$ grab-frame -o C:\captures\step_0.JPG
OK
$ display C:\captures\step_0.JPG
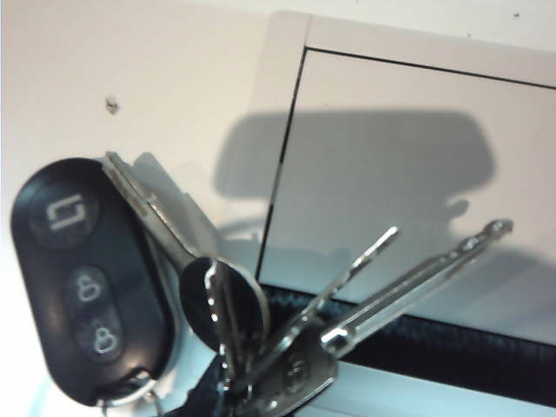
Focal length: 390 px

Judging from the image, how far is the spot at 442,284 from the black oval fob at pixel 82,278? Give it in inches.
4.1 inches.
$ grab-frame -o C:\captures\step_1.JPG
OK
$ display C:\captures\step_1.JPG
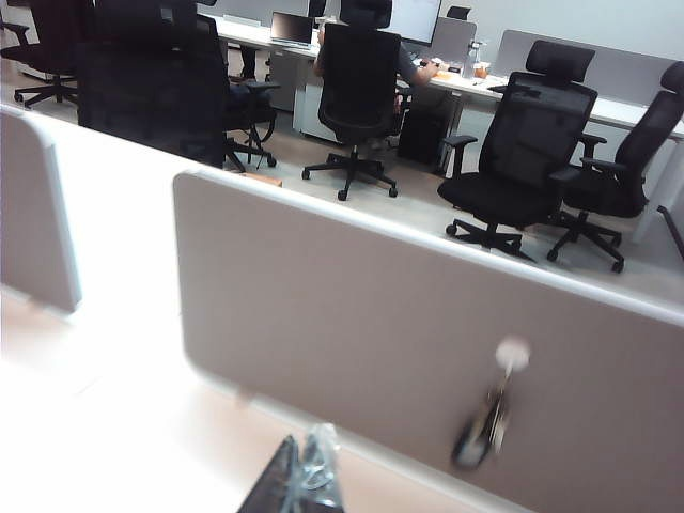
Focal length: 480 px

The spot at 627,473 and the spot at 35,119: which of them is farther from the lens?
The spot at 35,119.
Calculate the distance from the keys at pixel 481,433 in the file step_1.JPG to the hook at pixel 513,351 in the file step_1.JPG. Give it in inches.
4.7 inches.
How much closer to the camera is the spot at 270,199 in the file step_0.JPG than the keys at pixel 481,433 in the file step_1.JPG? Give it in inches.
16.3 inches.
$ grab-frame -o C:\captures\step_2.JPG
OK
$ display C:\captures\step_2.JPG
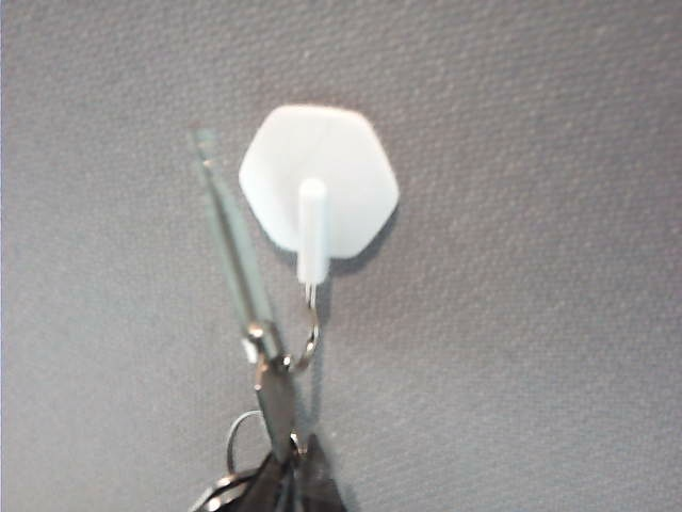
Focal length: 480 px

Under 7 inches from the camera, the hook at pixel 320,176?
Yes.
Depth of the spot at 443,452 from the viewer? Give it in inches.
4.9 inches.
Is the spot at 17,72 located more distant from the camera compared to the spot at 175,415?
No.
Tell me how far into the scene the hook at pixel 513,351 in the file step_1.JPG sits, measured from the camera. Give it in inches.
19.1 inches.
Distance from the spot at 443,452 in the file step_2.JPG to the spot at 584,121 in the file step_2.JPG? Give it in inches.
3.3 inches.
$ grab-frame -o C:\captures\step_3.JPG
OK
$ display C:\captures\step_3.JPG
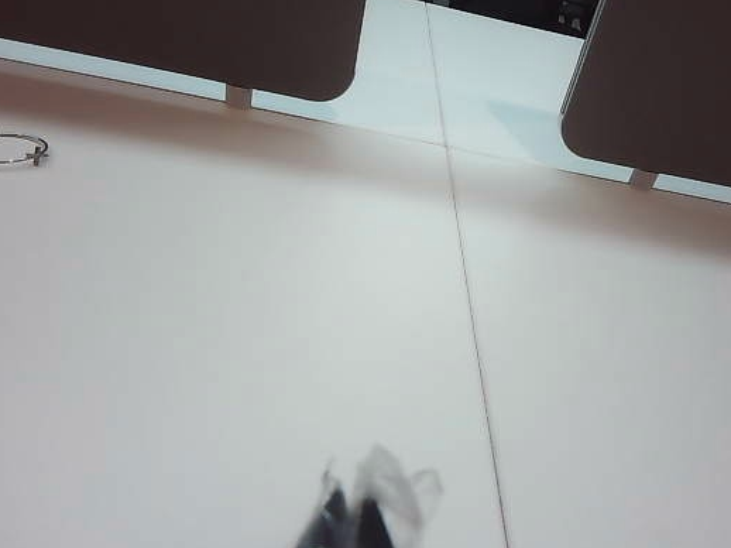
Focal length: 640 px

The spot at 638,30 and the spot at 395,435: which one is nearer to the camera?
The spot at 395,435.
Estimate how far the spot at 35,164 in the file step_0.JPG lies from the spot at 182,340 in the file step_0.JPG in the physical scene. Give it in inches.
3.0 inches.
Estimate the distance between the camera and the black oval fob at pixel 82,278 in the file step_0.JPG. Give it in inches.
4.4 inches.
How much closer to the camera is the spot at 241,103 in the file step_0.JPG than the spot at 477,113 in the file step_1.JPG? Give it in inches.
137.3 inches.
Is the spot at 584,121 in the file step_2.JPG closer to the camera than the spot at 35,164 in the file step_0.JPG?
Yes.
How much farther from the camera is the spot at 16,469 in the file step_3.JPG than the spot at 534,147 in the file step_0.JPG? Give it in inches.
5.4 inches.
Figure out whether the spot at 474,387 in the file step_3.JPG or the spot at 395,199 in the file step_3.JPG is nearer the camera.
The spot at 474,387 in the file step_3.JPG.
